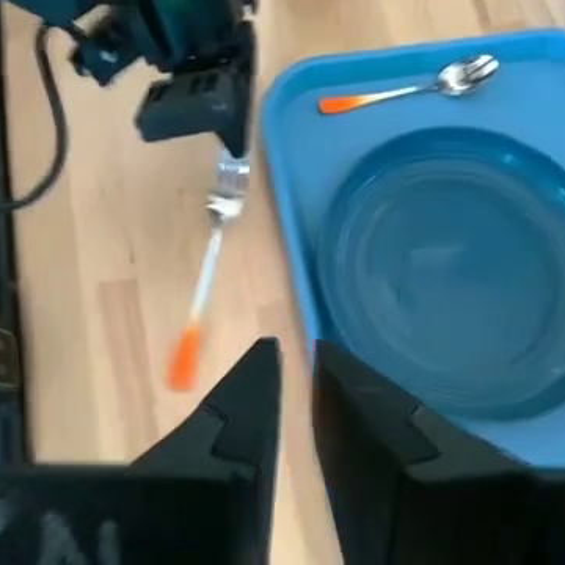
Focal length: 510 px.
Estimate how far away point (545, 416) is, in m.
0.400
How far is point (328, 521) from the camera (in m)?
0.374
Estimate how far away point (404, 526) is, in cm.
6.2
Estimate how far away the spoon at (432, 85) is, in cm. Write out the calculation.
Physical size ≈ 16.1 cm
Opposite edges: (328, 114), (497, 67)
Size in the image = √((497 − 328)² + (114 − 67)²) = 175 px
Distance = focal length × physical size / size in the image = 510 × 16.1 / 175 = 46.9 cm
